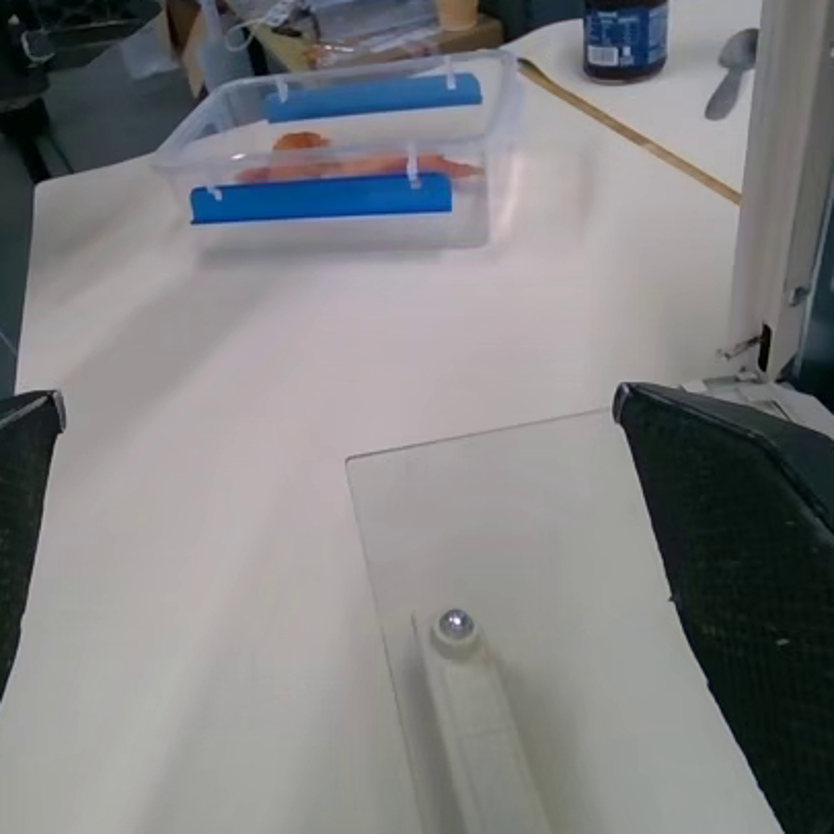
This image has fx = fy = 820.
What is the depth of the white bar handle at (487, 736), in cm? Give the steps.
Real span ≈ 1.9 cm
Edge pixels: (447, 750), (517, 727)
Span in the image = sqrt((517 - 447)^2 + (750 - 727)^2) = 74 px
Distance = focal length * real span / span in the image = 820 * 1.9 / 74 = 21.1 cm
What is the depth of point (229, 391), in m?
0.382
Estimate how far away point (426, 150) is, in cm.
41.2
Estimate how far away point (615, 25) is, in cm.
54.3
